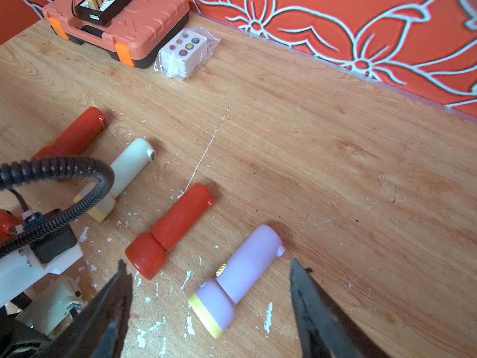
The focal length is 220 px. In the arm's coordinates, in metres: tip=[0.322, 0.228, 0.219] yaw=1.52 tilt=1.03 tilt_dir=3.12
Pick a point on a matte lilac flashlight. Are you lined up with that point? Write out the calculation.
Matte lilac flashlight: pixel (222, 292)
Going straight down, the gripper lands at: (216, 295)
Gap right in the image ≈ 0.006 m
Gap up in the image ≈ 0.003 m
Image right, in the arm's axes = (cos(yaw), sin(yaw)) = (cos(1.52), sin(1.52)) = (0.051, 0.999)
Image up, in the arm's axes = (-sin(yaw), cos(yaw)) = (-0.999, 0.051)
Move = gap right · image right + gap up · image up = 0.006 · (0.051, 0.999) + 0.003 · (-0.999, 0.051) = (-0.003, 0.006) m
Target = tip + move = (0.322, 0.228) + (-0.003, 0.006) = (0.319, 0.234) m
Distance to move = √((-0.003)² + 0.006²) = 0.007 m
Lined up (within 0.02 m)? 0.007 < 0.02, so yes
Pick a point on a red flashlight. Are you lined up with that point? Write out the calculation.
Red flashlight: pixel (146, 253)
Going straight down, the gripper lands at: (216, 295)
Gap right in the image ≈ -0.080 m
Gap up in the image ≈ 0.039 m
Image right, in the arm's axes = (cos(yaw), sin(yaw)) = (cos(1.52), sin(1.52)) = (0.051, 0.999)
Image up, in the arm's axes = (-sin(yaw), cos(yaw)) = (-0.999, 0.051)
Move = gap right · image right + gap up · image up = -0.080 · (0.051, 0.999) + 0.039 · (-0.999, 0.051) = (-0.043, -0.078) m
Target = tip + move = (0.322, 0.228) + (-0.043, -0.078) = (0.279, 0.150) m
Distance to move = √((-0.043)² + (-0.078)²) = 0.089 m
Lined up (within 0.02 m)? 0.089 ≥ 0.02, so no
